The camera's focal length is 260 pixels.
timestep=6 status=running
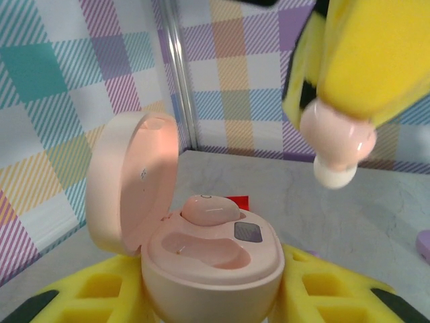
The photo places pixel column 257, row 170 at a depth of 640 millimetres.
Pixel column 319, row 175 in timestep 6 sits 82 millimetres from the camera.
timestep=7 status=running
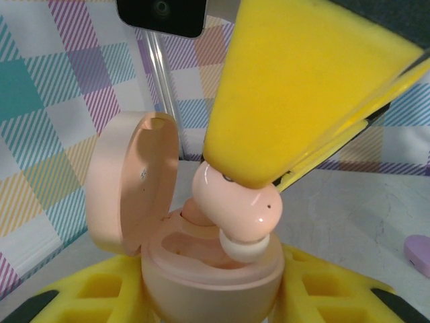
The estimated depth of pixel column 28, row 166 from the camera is 474 millimetres.
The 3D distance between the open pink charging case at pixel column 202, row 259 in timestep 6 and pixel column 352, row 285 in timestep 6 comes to 36 millimetres.
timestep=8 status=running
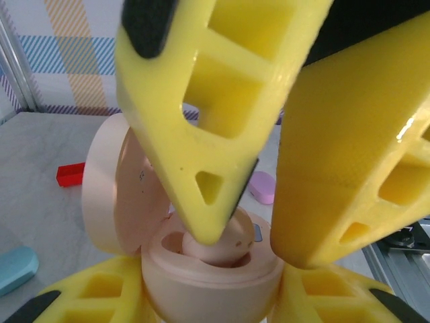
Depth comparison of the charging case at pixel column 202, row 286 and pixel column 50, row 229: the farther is pixel column 50, row 229.
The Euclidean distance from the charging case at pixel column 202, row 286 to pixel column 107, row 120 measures 43 millimetres.
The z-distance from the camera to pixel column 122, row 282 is 65 millimetres.
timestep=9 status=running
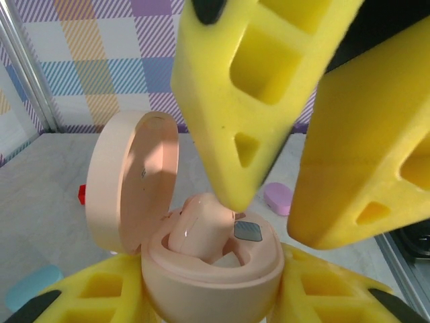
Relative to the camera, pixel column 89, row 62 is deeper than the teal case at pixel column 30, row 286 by 342 millimetres.
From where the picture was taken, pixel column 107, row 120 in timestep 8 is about 62 millimetres away.
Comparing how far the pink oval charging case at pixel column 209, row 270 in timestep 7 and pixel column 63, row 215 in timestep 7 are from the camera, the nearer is the pink oval charging case at pixel column 209, row 270 in timestep 7.
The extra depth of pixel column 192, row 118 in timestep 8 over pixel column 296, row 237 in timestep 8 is 637 millimetres.
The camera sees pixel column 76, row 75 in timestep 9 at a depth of 671 millimetres.
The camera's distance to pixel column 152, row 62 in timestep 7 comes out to 734 millimetres.
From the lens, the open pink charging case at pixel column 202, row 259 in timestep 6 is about 66 millimetres away.
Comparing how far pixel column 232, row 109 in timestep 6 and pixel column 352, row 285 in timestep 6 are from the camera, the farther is pixel column 232, row 109 in timestep 6.
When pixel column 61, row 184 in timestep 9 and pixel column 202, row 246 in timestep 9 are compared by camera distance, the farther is pixel column 61, row 184 in timestep 9.
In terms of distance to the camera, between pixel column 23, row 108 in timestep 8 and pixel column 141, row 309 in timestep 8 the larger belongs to pixel column 23, row 108 in timestep 8.
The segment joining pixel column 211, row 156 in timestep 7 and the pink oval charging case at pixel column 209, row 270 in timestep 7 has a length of 25 millimetres.
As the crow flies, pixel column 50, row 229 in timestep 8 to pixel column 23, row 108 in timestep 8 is 491 millimetres.
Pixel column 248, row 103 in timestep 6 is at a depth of 736 millimetres.
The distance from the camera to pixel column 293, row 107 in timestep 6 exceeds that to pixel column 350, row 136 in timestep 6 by 28 millimetres.
